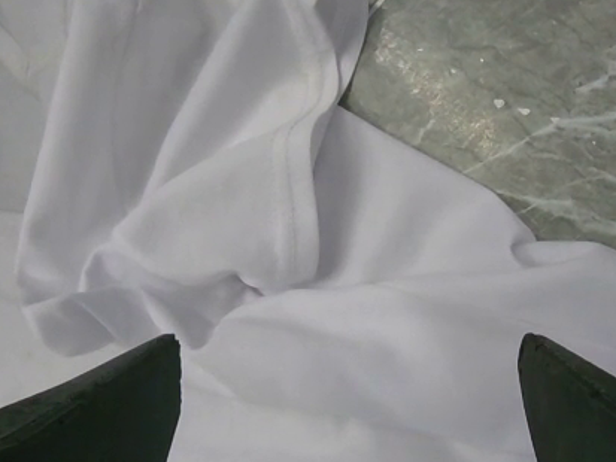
Which one is farther, camera-wise: the spot at pixel [276, 102] or the spot at pixel [342, 367]?
the spot at pixel [276, 102]
depth from camera for the spot at pixel [427, 102]
25.1 centimeters
Is the separation between the spot at pixel [358, 112] and the camera under 40 centimeters? Yes or no?
yes
Depth of the spot at pixel [132, 6] from the viewer?
24.8 centimeters
In this picture, how far from the camera is the spot at pixel [129, 230]?
24.8 centimeters
